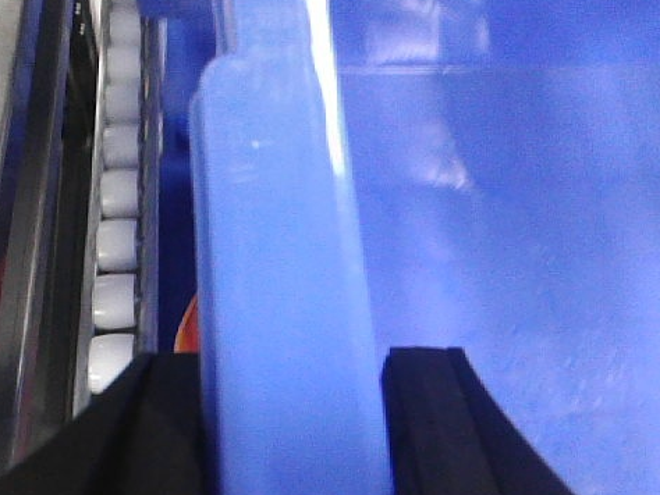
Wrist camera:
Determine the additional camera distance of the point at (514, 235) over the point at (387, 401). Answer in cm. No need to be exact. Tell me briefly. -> Roughly 20 cm.
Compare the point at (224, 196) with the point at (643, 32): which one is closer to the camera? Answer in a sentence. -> The point at (224, 196) is the nearer one.
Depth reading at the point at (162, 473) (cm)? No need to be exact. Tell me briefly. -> 8 cm from the camera.
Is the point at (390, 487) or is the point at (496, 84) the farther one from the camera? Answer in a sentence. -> My answer is the point at (496, 84).
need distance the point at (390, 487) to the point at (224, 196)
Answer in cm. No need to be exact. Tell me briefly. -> Looks like 4 cm.
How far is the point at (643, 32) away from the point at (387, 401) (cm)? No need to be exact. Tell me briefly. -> Close to 28 cm.
